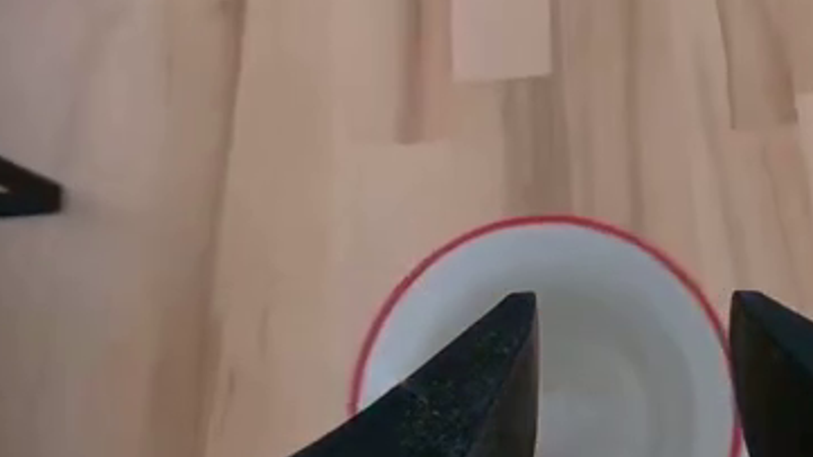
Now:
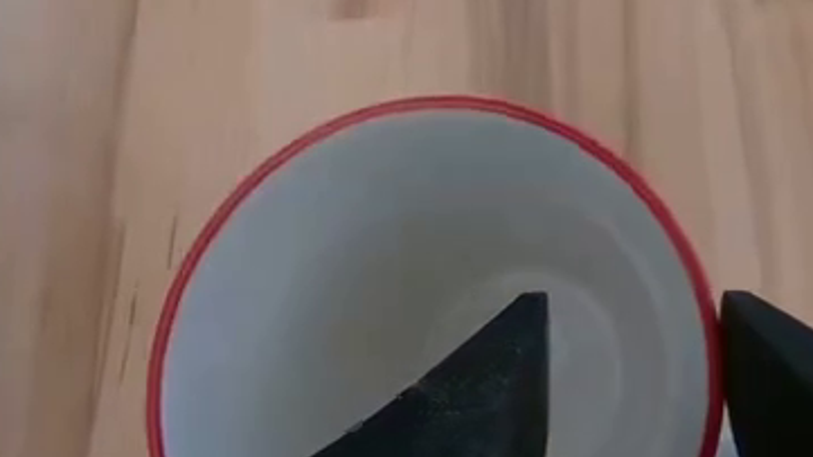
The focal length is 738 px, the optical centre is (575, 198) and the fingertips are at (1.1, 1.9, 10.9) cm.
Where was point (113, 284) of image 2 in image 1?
[214, 362]
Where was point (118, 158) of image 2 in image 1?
[216, 259]
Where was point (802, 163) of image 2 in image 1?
[776, 256]
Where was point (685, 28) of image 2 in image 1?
[678, 150]
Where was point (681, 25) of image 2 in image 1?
[675, 148]
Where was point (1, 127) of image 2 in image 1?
[116, 234]
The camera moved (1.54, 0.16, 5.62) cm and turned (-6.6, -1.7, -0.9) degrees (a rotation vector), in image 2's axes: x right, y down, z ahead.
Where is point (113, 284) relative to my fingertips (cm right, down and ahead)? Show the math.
In image 1: (214, 362)
Lens distortion: small
Without the rotation = (214, 362) rotated by (6.6, 1.7, 0.9) degrees = (245, 268)
Shift in x = 245 − 113 = 132 px
Pixels from centre = 245 − 575 = -330 px
Depth = (focal length × move right − pixels from centre × move ahead) / shift = (738 × 1.54 − (-330) × 5.62) / 132 = (1136.52 − (-1854.6)) / 132 = 2991.12 / 132 = 22.7 cm
Right of the camera = (x − centre x) × depth / focal length = (113 − 575) × 22.7 / 738 = -14.2 cm
Down from the camera = (y − centre y) × depth / focal length = (284 − 198) × 22.7 / 738 = 2.6 cm
From the fingertips = (right, down, depth) − fingertips = (-14.2, 2.6, 22.7) − (1.1, 1.9, 10.9) = (-15.3, 0.7, 11.8) cm
Would closing now pinch that exact spot? no
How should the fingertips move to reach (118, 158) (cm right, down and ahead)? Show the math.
In image 1: (216, 259)
Lens distortion: small
Without the rotation = (216, 259) rotated by (6.6, 1.7, 0.9) degrees = (243, 168)
Shift in x = 243 − 118 = 125 px
Pixels from centre = 243 − 575 = -332 px
Depth = (focal length × move right − pixels from centre × move ahead) / shift = (738 × 1.54 − (-332) × 5.62) / 125 = (1136.52 − (-1865.84)) / 125 = 3002.36 / 125 = 24.0 cm
Right of the camera ≈ -15.0 cm
Down from the camera ≈ -1.3 cm
From the fingertips = (right, down, depth) − fingertips = (-15.0, -1.3, 24.0) − (1.1, 1.9, 10.9) = (-16.1, -3.2, 13.1) cm
Would closing now pinch that exact spot? no
